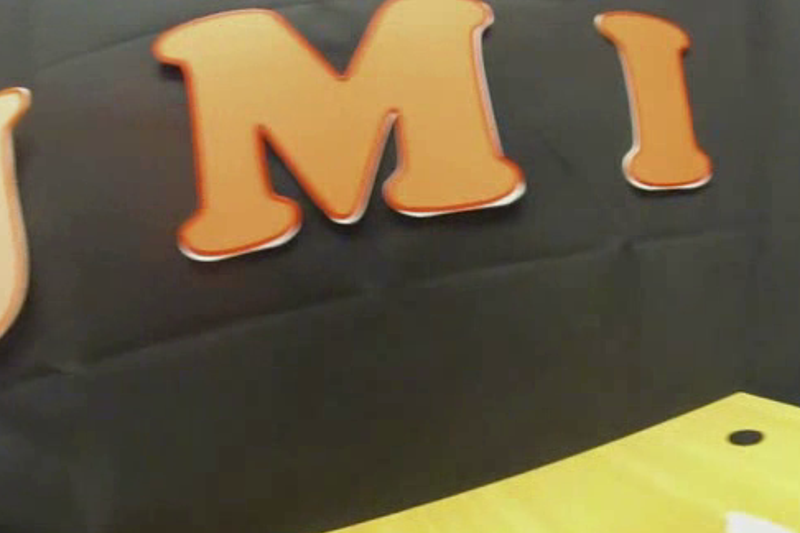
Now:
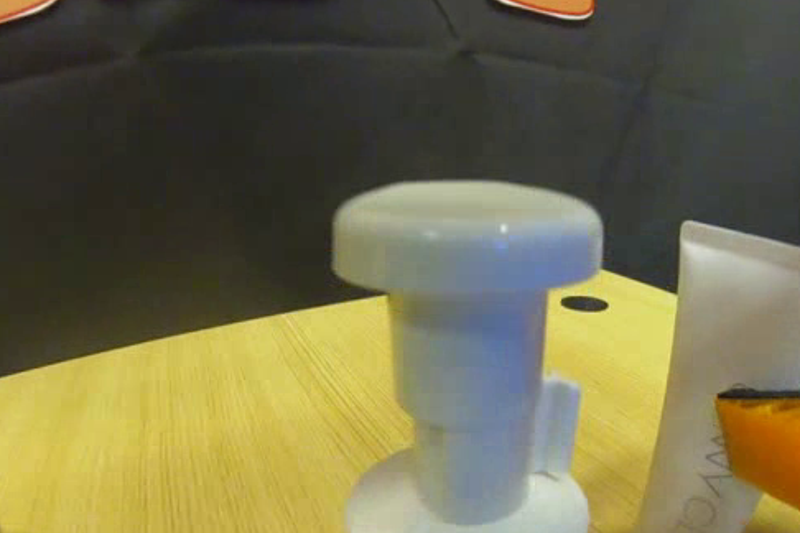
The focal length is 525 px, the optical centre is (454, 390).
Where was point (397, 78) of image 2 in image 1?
[580, 278]
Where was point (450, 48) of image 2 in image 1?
[614, 244]
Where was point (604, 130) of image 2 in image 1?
[733, 282]
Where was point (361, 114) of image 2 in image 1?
[559, 313]
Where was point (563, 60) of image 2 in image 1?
[697, 225]
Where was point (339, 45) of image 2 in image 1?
[534, 258]
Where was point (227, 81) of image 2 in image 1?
[458, 300]
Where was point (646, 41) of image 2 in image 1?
[750, 192]
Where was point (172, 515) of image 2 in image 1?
out of view
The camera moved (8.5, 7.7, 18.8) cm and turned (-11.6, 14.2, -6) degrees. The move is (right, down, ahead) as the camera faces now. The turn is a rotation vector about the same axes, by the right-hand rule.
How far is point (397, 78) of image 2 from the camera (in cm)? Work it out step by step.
In image 1: (580, 278)
Lens distortion: too large to triangulate
Depth: about 45.4 cm
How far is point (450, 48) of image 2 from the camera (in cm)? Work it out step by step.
In image 1: (614, 244)
Lens distortion: too large to triangulate
Depth: about 45.2 cm
